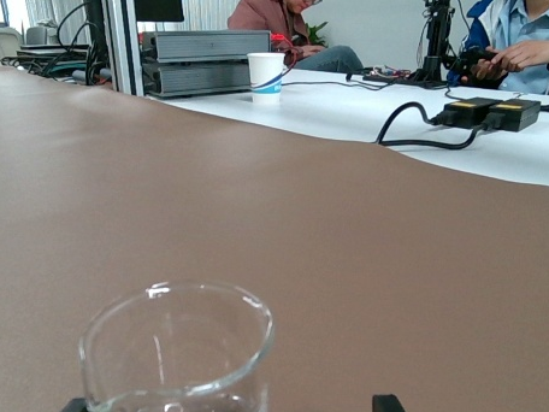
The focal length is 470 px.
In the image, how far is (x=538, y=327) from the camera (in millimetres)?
213

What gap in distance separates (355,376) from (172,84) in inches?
32.91

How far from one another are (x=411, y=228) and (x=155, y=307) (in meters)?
0.183

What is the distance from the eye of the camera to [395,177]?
1.375 ft

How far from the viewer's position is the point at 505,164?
493 mm

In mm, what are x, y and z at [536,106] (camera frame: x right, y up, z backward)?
(381, 144, -688)

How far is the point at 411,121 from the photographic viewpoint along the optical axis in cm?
69.4

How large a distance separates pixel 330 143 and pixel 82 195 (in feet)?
0.910

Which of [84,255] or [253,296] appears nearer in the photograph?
[253,296]

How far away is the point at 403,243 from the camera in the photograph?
296mm

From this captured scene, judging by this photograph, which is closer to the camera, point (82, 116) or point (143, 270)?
point (143, 270)

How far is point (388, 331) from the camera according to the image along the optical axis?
0.210m

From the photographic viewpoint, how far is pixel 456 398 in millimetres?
172

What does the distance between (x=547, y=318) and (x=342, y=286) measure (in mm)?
98

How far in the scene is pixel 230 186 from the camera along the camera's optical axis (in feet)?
1.309

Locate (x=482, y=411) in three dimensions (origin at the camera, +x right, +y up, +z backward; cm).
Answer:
(7.6, -7.5, -16.5)

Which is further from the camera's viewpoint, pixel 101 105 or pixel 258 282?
pixel 101 105

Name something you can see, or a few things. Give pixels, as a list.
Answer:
- glass beaker [182, 399]
